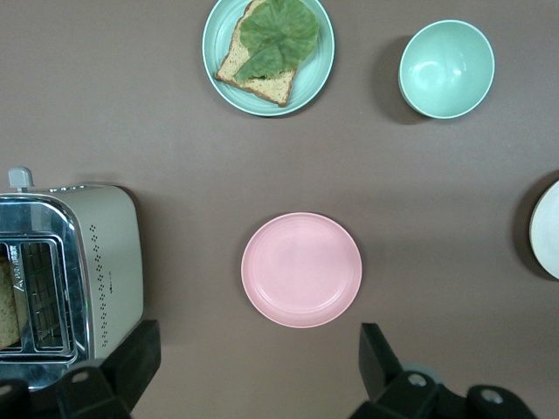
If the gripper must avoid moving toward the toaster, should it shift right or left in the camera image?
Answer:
Right.
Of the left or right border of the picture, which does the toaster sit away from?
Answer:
Right.
